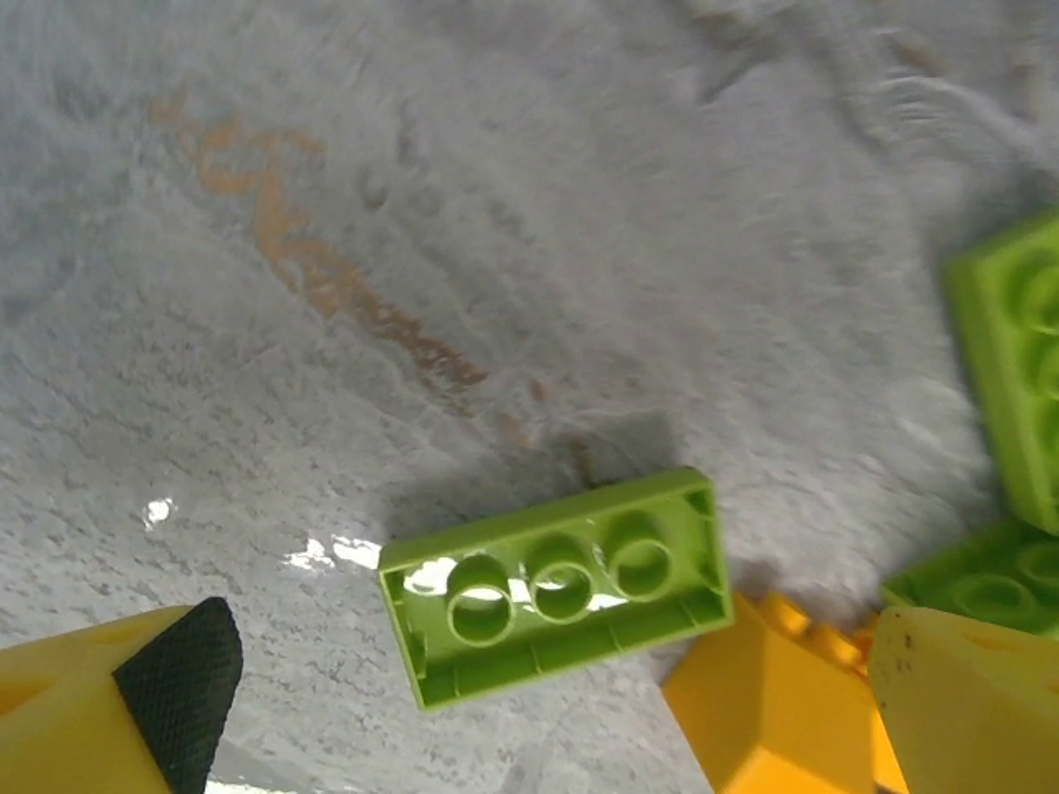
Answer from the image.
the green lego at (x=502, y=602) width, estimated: 33mm
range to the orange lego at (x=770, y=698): 122mm
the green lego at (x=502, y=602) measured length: 63mm
